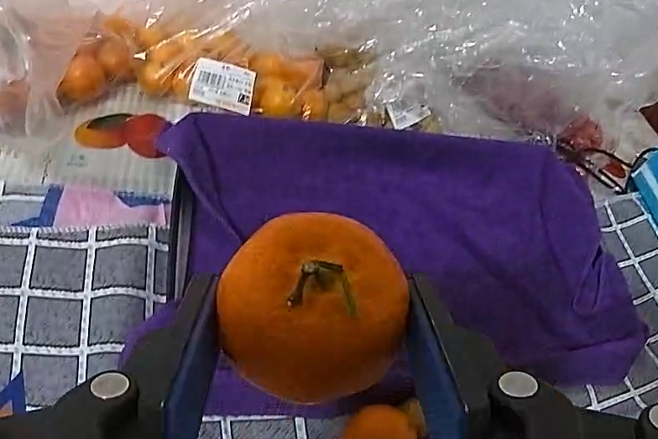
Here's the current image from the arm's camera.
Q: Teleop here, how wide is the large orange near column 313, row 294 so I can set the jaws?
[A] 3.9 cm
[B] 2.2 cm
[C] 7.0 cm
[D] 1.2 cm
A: [A] 3.9 cm
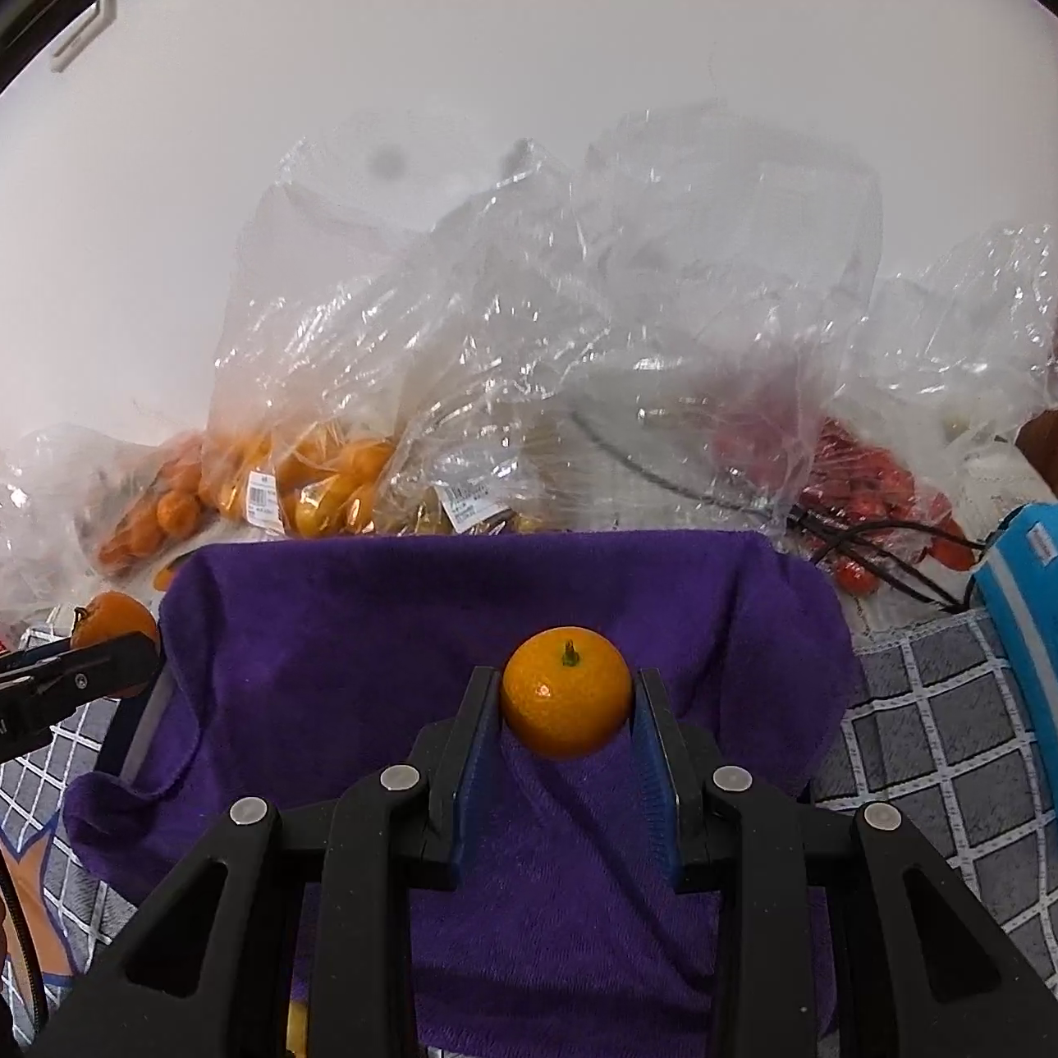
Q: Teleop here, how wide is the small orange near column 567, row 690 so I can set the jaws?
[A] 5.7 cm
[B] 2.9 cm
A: [B] 2.9 cm
